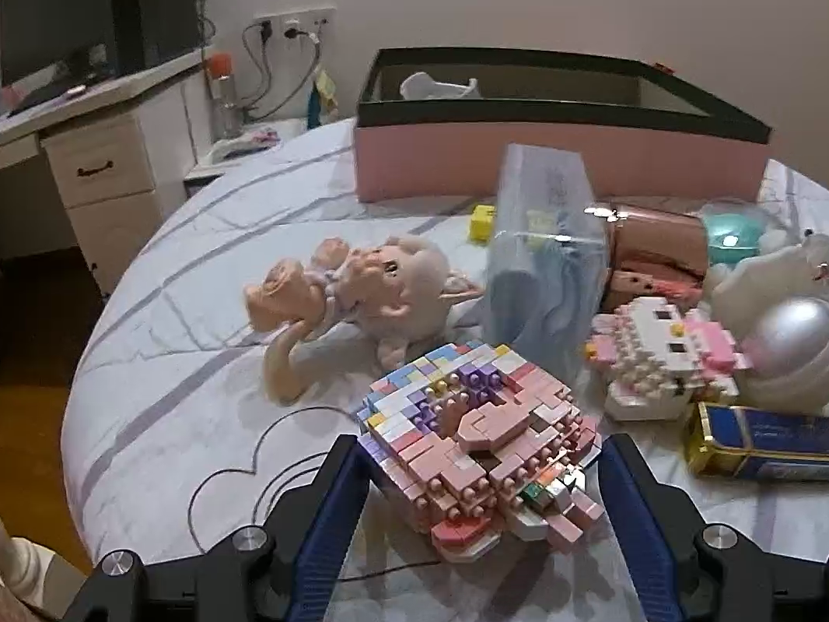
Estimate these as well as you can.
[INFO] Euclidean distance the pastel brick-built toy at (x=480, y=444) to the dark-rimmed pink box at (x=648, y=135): 24.0 centimetres
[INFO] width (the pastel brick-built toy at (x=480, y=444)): 5.3 centimetres
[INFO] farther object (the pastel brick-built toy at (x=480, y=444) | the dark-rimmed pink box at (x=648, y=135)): The dark-rimmed pink box
